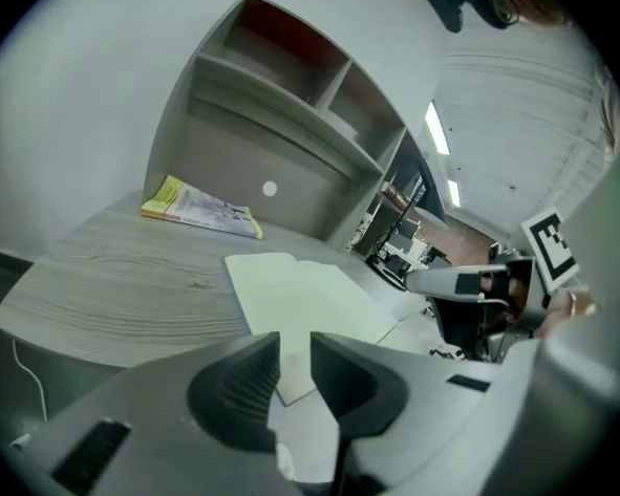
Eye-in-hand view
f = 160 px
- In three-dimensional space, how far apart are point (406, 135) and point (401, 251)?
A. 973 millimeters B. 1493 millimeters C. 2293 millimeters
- C.
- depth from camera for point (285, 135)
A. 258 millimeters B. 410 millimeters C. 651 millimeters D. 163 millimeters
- B.
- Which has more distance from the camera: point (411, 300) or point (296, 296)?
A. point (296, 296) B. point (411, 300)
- B.
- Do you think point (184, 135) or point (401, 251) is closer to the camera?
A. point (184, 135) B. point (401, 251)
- A.
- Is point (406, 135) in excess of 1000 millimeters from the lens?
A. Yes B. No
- B.
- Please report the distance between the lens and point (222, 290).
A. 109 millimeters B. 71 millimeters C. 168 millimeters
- C.
